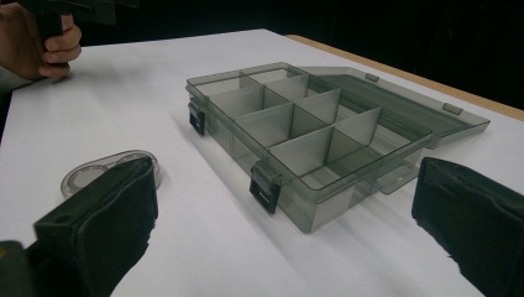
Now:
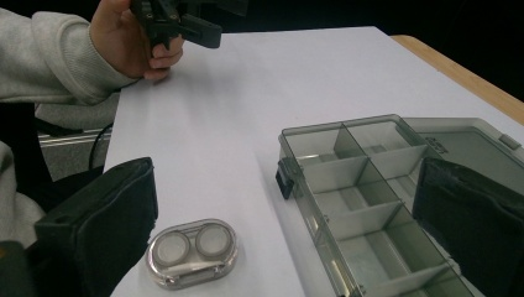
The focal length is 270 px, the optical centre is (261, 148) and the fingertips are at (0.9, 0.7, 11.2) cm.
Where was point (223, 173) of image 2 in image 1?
[138, 130]
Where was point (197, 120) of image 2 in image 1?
[105, 102]
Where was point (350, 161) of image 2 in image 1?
[250, 89]
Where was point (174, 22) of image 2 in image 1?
[64, 0]
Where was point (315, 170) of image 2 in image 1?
[221, 96]
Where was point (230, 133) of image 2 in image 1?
[141, 104]
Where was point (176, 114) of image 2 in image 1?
[81, 100]
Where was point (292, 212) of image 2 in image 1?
[210, 144]
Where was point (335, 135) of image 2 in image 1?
[237, 82]
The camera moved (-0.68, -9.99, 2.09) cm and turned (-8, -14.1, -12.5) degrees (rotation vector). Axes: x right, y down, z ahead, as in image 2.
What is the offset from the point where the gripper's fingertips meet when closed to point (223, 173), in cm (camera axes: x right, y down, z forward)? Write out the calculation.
Match in image 1: (138, 130)
Lens distortion: small
With the camera's turn undone = (138, 130) rotated by (8, 14.1, 12.5) degrees = (219, 76)
Parallax in y = 76 − 173 = -97 px
Pixels from centre = 76 − 148 = -72 px
Depth = (focal length × move down − pixels from centre × move ahead) ÷ parallax = (270 × (-9.99) − (-72) × 2.09) ÷ (-97) = (-2697.3 − (-150.48)) ÷ (-97) = -2546.82 ÷ (-97) = 26.3 cm
Right of the camera = (x − centre x) × depth ÷ focal length = (223 − 261) × 26.3 ÷ 270 = -3.7 cm
Down from the camera = (y − centre y) × depth ÷ focal length = (173 − 148) × 26.3 ÷ 270 = 2.4 cm
Offset = (right, down, depth) − fingertips = (-3.7, 2.4, 26.3) − (0.9, 0.7, 11.2) = (-4.6, 1.7, 15.1) cm
Between the fingers? no
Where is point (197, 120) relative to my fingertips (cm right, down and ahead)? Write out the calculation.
Match in image 1: (105, 102)
Lens distortion: small
With the camera's turn undone = (105, 102) rotated by (8, 14.1, 12.5) degrees = (196, 44)
Parallax in y = 44 − 120 = -76 px
Pixels from centre = 44 − 148 = -104 px
Depth = (focal length × move down − pixels from centre × move ahead) ÷ parallax = (270 × (-9.99) − (-104) × 2.09) ÷ (-76) = (-2697.3 − (-217.36)) ÷ (-76) = -2479.94 ÷ (-76) = 32.6 cm
Right of the camera = (x − centre x) × depth ÷ focal length = (197 − 261) × 32.6 ÷ 270 = -7.7 cm
Down from the camera = (y − centre y) × depth ÷ focal length = (120 − 148) × 32.6 ÷ 270 = -3.4 cm
Offset = (right, down, depth) − fingertips = (-7.7, -3.4, 32.6) − (0.9, 0.7, 11.2) = (-8.6, -4.1, 21.4) cm
Between the fingers? no
